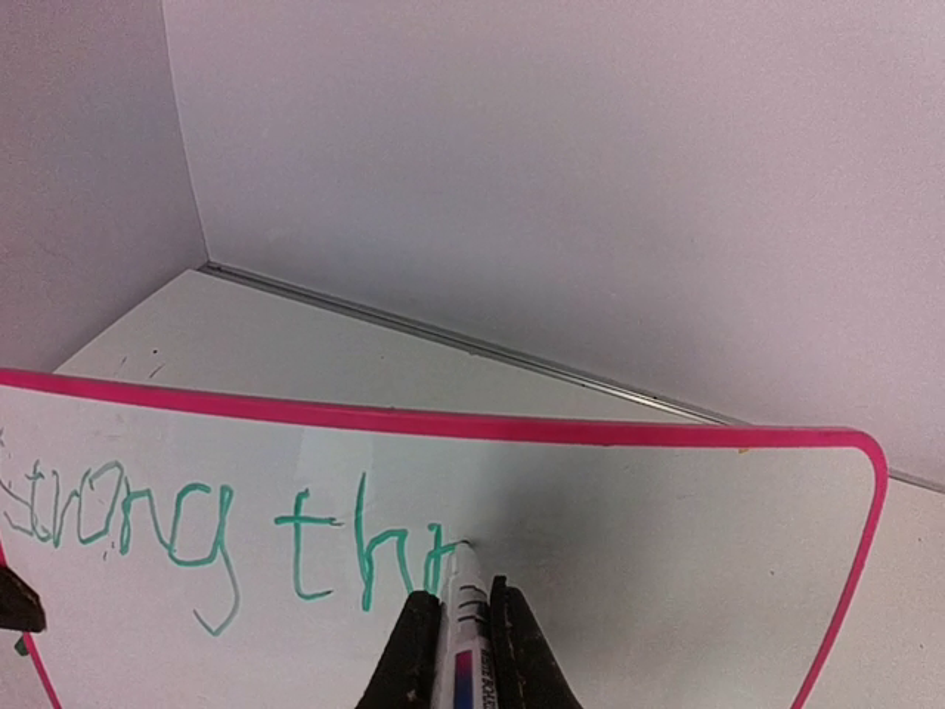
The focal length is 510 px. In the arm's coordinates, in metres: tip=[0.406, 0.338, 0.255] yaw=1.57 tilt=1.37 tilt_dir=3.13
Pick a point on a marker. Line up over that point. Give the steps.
Marker: pixel (464, 686)
Going straight down, the gripper lands at: (472, 611)
Gap right in the image ≈ -0.003 m
Gap up in the image ≈ -0.022 m
Image right, in the arm's axes = (cos(yaw), sin(yaw)) = (cos(1.57), sin(1.57)) = (0.001, 1.000)
Image up, in the arm's axes = (-sin(yaw), cos(yaw)) = (-1.000, 0.001)
Move = gap right × image right + gap up × image up = -0.003 × (0.001, 1.000) + (-0.022) × (-1.000, 0.001) = (0.022, -0.003) m
Target = tip + move = (0.406, 0.338) + (0.022, -0.003) = (0.428, 0.335) m
Distance to move = √(0.022² + (-0.003)²) = 0.022 m
Lined up before moving (within 0.02 m)? 0.022 ≥ 0.02, so no
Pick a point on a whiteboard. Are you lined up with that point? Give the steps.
Whiteboard: pixel (234, 554)
Going straight down, the gripper lands at: (472, 611)
Gap right in the image ≈ -0.071 m
Gap up in the image ≈ 0.029 m
Image right, in the arm's axes = (cos(yaw), sin(yaw)) = (cos(1.57), sin(1.57)) = (0.001, 1.000)
Image up, in the arm's axes = (-sin(yaw), cos(yaw)) = (-1.000, 0.001)
Move = gap right × image right + gap up × image up = -0.071 × (0.001, 1.000) + 0.029 × (-1.000, 0.001) = (-0.029, -0.071) m
Target = tip + move = (0.406, 0.338) + (-0.029, -0.071) = (0.377, 0.267) m
Distance to move = √((-0.029)² + (-0.071)²) = 0.077 m
Lined up (within 0.02 m)? 0.077 ≥ 0.02, so no
